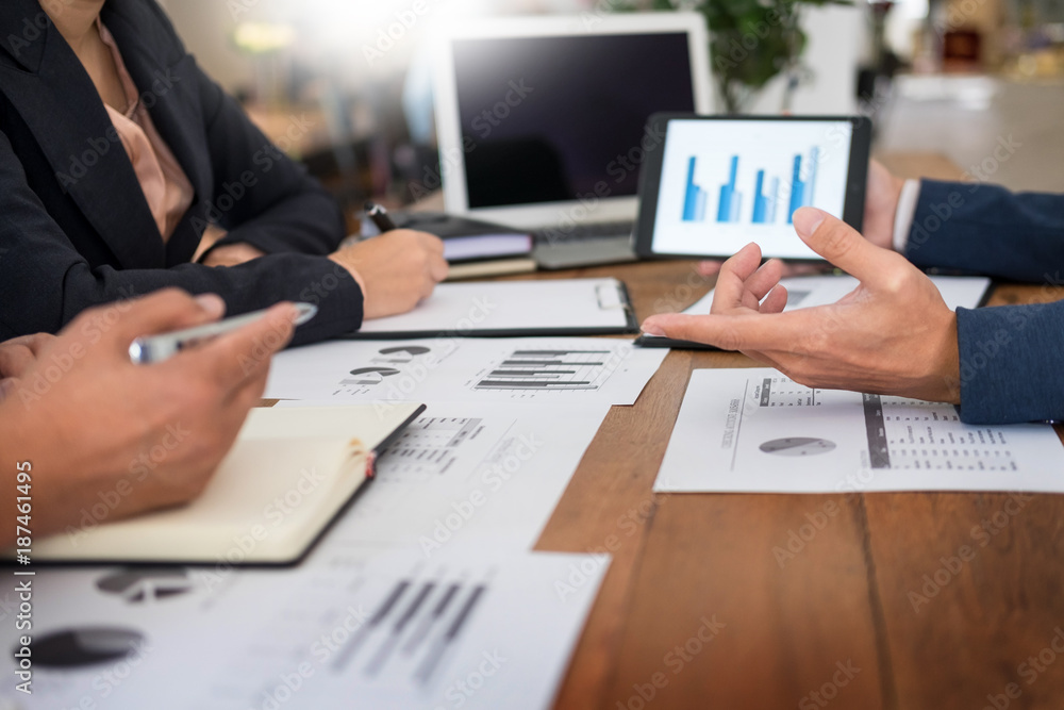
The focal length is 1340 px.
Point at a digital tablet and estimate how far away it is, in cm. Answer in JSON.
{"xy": [746, 182], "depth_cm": 119.0}
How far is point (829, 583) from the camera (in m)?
0.694
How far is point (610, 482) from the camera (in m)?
0.781
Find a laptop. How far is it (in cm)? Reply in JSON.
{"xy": [562, 122], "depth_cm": 143.2}
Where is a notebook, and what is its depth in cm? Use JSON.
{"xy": [253, 492], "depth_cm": 72.9}
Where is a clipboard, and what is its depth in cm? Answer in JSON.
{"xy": [512, 310], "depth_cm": 114.3}
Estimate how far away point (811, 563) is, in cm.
70.6
